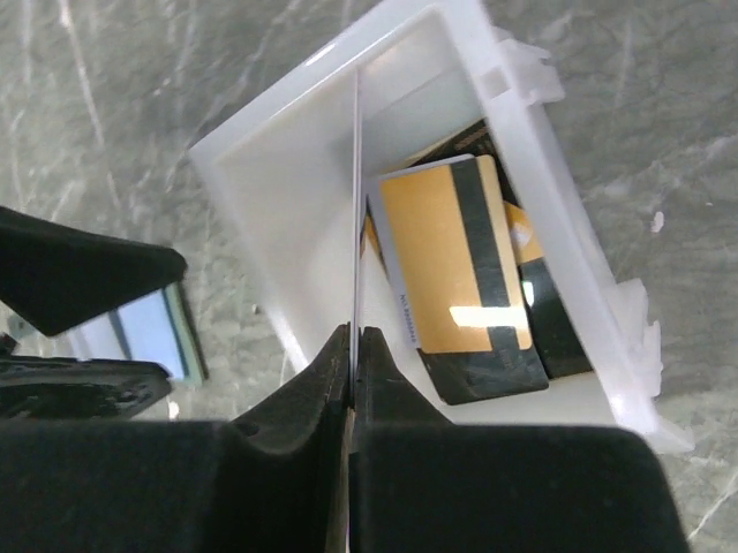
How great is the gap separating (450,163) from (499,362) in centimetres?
9.2

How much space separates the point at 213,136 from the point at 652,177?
0.166 meters

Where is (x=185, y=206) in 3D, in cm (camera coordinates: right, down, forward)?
(-11.8, -4.5, 32.3)

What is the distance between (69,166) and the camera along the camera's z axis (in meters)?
0.373

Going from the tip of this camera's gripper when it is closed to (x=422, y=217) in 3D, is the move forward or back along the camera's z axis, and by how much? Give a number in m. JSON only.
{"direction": "forward", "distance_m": 0.074}

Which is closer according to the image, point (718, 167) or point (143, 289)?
point (718, 167)

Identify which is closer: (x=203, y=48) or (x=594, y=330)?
(x=594, y=330)

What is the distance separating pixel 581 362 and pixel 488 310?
0.146 feet

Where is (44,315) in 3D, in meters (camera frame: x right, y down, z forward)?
(-0.147, 0.018, 0.228)

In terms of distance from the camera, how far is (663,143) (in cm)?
18.2

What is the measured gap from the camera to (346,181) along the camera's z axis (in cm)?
25.3

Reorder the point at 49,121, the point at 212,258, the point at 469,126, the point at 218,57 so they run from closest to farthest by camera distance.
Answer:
the point at 469,126 → the point at 218,57 → the point at 212,258 → the point at 49,121

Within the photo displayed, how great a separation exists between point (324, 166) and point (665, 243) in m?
0.152

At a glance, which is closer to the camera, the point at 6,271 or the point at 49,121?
the point at 6,271

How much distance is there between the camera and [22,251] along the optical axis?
20.9cm

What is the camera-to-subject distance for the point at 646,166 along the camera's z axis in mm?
188

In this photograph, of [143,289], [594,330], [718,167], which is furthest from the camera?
[143,289]

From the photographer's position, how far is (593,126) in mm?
193

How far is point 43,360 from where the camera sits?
0.515ft

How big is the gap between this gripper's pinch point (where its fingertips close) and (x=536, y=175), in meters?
0.068

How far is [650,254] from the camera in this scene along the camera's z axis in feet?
0.644

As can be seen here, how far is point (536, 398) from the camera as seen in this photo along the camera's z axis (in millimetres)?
225

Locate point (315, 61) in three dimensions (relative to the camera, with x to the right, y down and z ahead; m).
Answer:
(-0.017, -0.066, 0.154)

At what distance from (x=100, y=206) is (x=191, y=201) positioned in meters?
0.099

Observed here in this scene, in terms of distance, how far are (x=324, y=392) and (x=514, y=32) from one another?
171mm

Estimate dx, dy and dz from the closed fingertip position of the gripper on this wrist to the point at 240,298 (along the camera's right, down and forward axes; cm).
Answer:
(-7.9, -0.4, 17.4)

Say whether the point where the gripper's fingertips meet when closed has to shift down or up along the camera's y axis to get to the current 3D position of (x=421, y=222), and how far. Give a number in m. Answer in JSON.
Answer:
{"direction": "up", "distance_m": 0.042}
